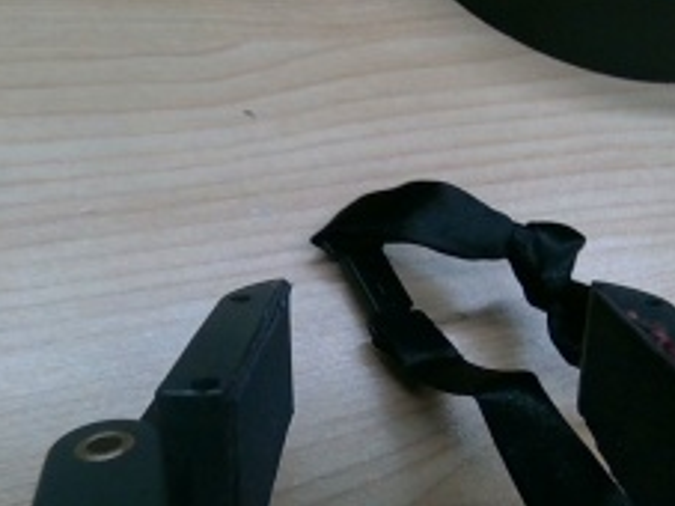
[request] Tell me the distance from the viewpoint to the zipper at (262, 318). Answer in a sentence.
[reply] The camera can't see the zipper from here.
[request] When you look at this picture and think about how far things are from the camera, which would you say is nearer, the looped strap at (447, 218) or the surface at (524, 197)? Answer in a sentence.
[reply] The looped strap at (447, 218) is nearer the lens.
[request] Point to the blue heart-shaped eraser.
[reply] I don't see a blue heart-shaped eraser.
